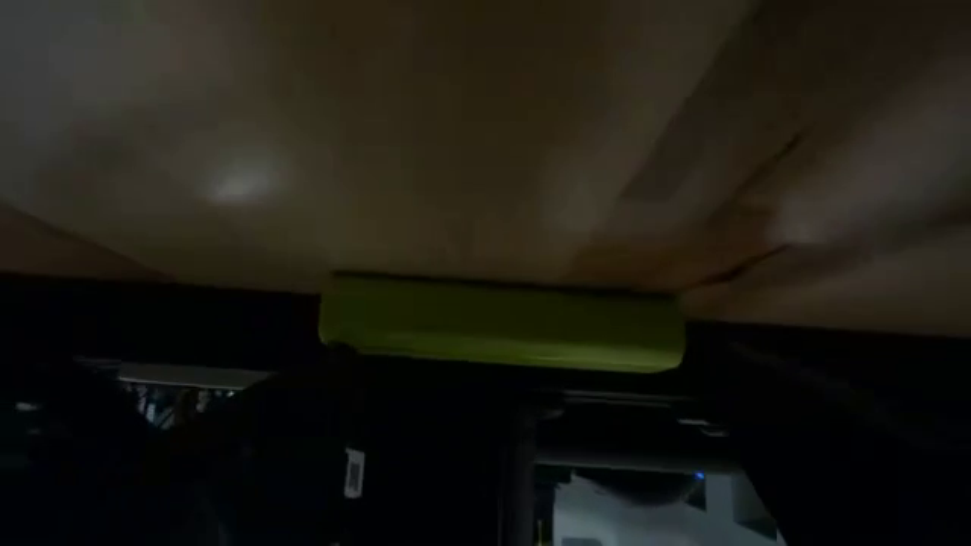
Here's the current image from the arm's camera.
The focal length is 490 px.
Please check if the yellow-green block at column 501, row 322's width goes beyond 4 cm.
No.

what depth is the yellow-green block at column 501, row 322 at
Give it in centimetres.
10.5 cm.

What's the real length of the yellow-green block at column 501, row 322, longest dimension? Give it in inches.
3.1 in.

